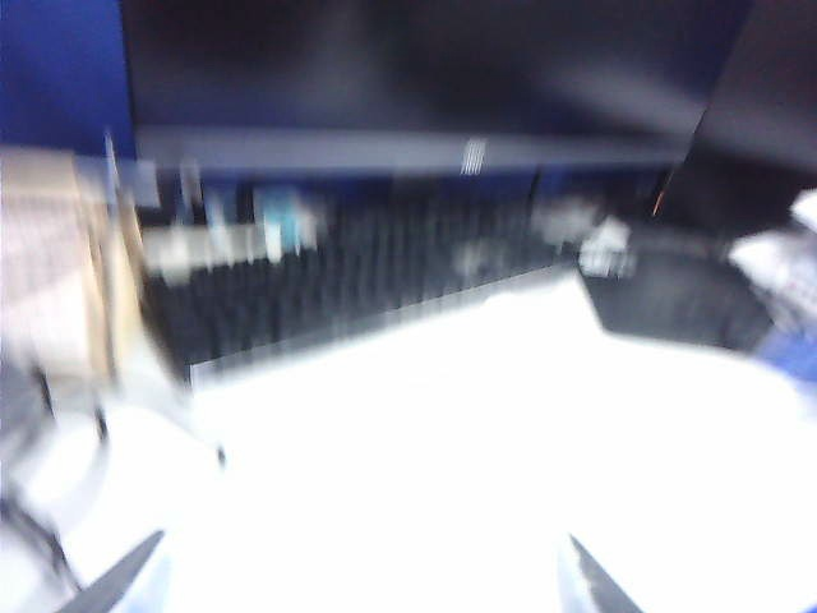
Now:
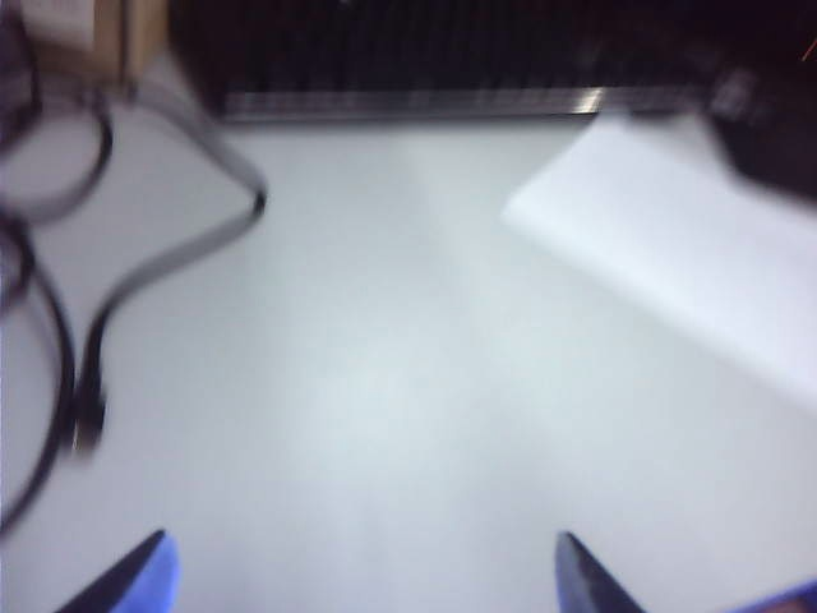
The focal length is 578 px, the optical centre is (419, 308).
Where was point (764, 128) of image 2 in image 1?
[630, 273]
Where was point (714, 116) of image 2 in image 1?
[585, 278]
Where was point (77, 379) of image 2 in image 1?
out of view
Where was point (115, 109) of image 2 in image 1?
[106, 398]
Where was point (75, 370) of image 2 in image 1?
out of view
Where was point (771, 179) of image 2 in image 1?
[635, 325]
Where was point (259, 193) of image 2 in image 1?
[219, 447]
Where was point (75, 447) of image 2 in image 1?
out of view
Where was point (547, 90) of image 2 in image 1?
[440, 298]
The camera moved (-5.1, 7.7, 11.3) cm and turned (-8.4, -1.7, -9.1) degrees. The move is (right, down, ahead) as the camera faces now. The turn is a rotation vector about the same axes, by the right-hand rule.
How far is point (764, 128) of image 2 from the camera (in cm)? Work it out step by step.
In image 1: (630, 273)
Lens distortion: small
Corrected for the turn = (630, 273) rotated by (8.4, 1.7, 9.1) degrees = (663, 223)
Disparity in x = 663 - 764 = -101 px
Pixels from centre = 663 - 419 = 244 px
Depth = (focal length * move right - pixels from centre * move ahead) / disparity = (578 * (-5.1) - 244 * 11.3) / (-101) = (-2947.8 - 2757.2) / (-101) = -5705 / (-101) = 56.5 cm
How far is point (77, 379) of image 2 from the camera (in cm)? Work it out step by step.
In image 1: out of view, so can't triangulate
Depth by eye ~ 20.9 cm
